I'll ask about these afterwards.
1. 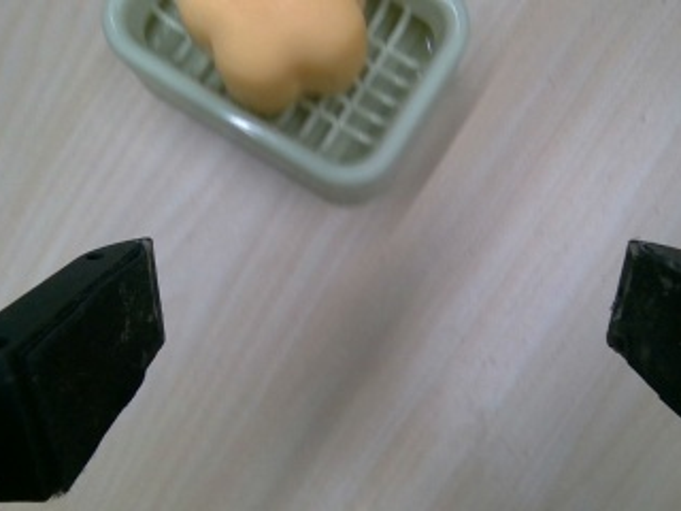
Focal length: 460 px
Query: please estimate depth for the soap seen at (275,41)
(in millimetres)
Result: 140 mm
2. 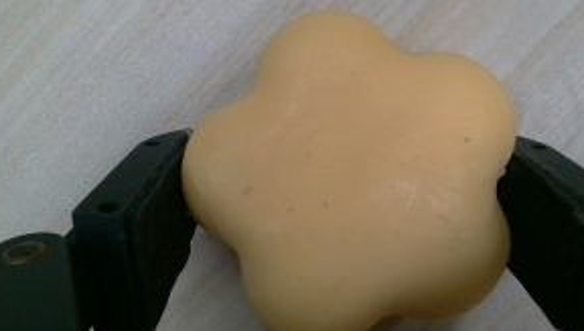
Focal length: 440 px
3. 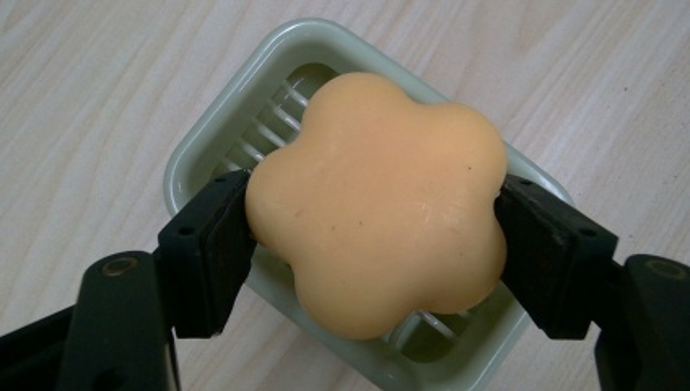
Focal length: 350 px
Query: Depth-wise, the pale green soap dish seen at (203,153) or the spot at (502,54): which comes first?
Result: the pale green soap dish seen at (203,153)
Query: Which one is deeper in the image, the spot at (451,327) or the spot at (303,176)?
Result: the spot at (451,327)
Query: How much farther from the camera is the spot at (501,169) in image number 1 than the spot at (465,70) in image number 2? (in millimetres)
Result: 111 mm
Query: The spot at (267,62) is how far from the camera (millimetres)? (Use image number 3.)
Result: 117 mm
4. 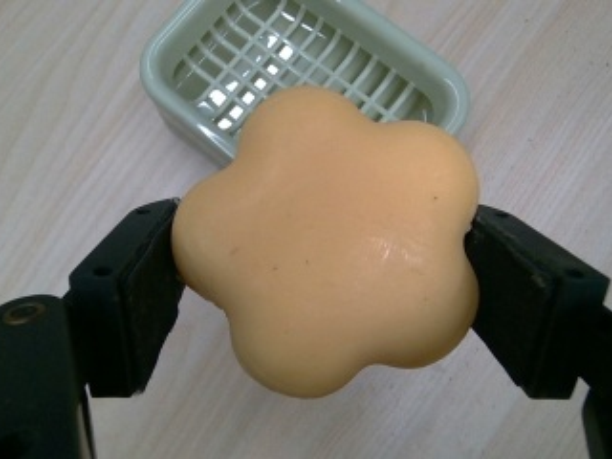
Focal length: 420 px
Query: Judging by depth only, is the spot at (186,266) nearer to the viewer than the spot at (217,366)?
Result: yep
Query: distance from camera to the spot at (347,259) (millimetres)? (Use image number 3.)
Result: 75 mm
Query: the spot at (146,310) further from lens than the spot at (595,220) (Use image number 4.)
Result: nope
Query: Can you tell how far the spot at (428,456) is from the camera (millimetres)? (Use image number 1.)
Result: 184 mm
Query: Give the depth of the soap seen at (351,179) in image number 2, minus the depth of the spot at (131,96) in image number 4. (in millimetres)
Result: -124 mm
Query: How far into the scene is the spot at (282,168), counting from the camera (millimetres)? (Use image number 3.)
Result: 81 mm
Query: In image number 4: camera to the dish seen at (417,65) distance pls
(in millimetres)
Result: 173 mm
